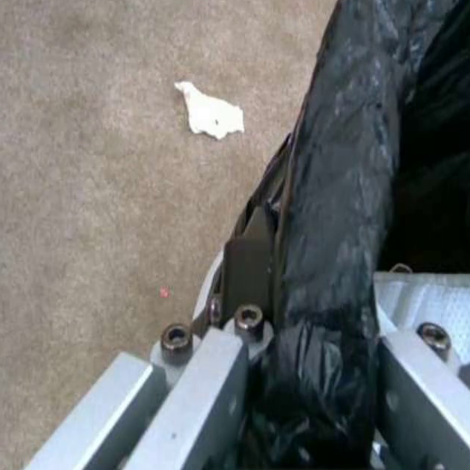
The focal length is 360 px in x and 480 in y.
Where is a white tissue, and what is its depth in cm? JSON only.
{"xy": [210, 114], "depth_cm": 61.9}
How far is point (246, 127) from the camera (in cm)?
65.1
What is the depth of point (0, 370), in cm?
40.9
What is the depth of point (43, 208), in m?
0.487
